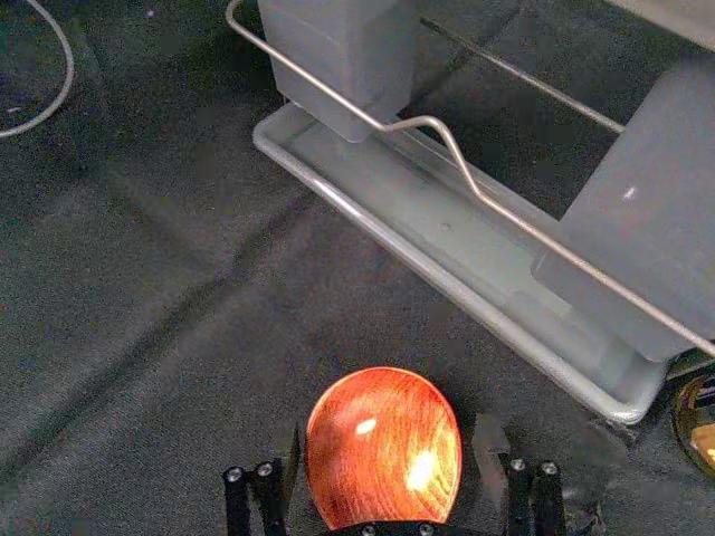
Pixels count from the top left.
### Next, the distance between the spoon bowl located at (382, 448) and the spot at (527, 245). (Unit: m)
approx 0.125 metres

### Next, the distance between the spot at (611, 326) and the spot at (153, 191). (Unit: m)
approx 0.239 metres

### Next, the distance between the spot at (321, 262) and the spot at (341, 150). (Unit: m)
approx 0.070 metres

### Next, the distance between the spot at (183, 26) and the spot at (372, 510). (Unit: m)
approx 0.334 metres

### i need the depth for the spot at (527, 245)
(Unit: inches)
About 8.9 inches from the camera.

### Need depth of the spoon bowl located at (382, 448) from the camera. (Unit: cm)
17.4 centimetres from the camera.

